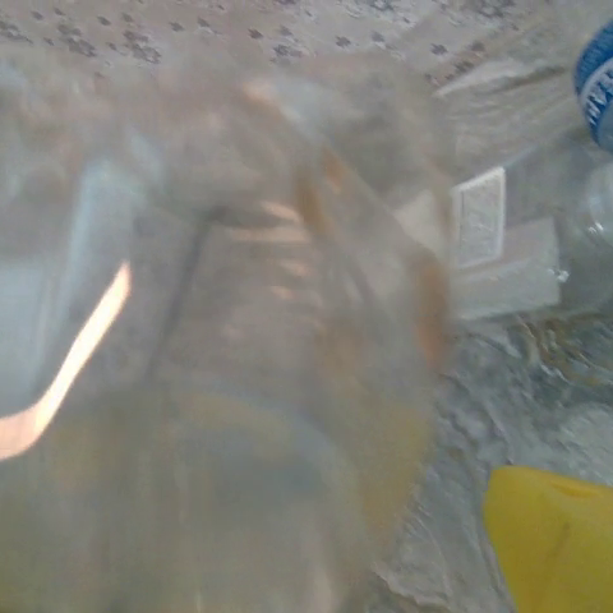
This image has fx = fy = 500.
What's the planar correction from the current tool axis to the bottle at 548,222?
right 152 millimetres, then up 7 millimetres
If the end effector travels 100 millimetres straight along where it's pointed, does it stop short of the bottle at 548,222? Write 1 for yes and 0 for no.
1
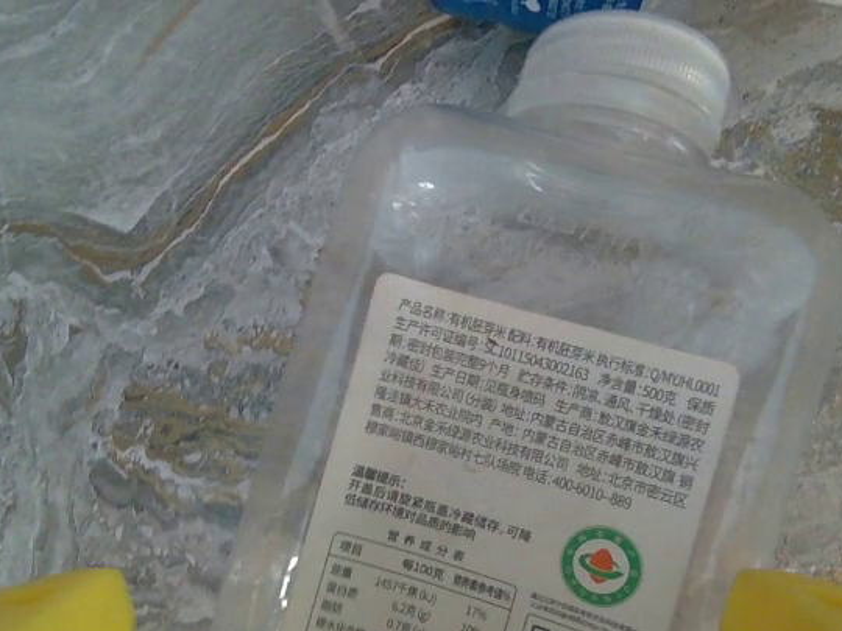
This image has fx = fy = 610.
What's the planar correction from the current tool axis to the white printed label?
right 15 millimetres, then up 17 millimetres
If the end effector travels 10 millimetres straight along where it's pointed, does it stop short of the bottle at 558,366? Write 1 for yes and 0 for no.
1
